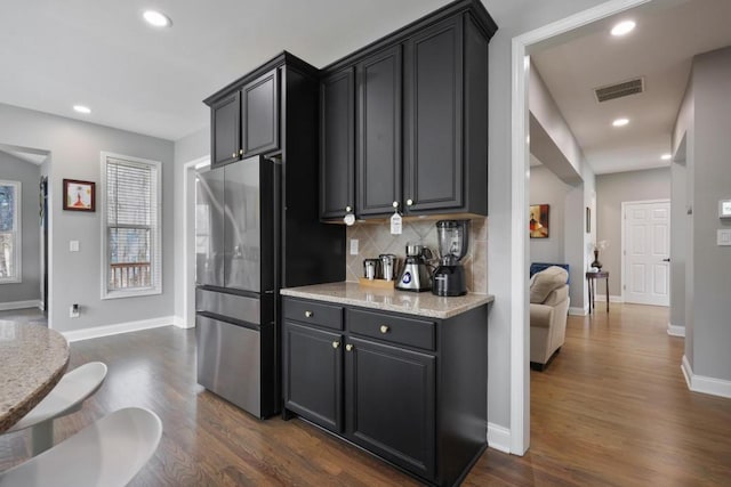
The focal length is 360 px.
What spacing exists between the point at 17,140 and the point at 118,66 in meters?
1.95

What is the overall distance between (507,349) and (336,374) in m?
1.00

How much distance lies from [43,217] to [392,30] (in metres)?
6.36

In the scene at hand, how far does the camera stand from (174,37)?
8.74 feet

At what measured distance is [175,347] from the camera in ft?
13.4

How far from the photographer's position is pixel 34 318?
18.5 feet

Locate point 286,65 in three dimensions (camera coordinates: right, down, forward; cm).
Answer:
(-54, -122, 245)

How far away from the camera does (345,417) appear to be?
204cm

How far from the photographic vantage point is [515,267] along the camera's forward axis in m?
2.04

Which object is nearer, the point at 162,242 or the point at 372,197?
the point at 372,197

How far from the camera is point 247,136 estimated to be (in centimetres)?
275

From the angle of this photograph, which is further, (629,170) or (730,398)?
(629,170)

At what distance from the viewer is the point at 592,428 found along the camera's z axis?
91.0 inches

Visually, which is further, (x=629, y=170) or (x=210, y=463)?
(x=629, y=170)

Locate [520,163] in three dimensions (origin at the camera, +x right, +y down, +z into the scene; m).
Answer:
(0.87, -0.45, 2.02)

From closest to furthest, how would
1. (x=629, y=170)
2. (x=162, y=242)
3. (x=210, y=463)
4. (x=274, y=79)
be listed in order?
(x=210, y=463)
(x=274, y=79)
(x=162, y=242)
(x=629, y=170)

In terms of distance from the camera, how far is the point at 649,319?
559cm

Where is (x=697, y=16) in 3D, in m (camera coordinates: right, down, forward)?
(2.32, -1.59, 2.50)

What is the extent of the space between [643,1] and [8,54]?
4400 millimetres

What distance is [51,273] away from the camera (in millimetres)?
4188

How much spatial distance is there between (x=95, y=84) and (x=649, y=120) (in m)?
6.25

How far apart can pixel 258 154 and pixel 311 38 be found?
97cm

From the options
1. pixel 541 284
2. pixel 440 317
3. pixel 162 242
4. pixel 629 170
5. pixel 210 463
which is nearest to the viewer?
pixel 440 317
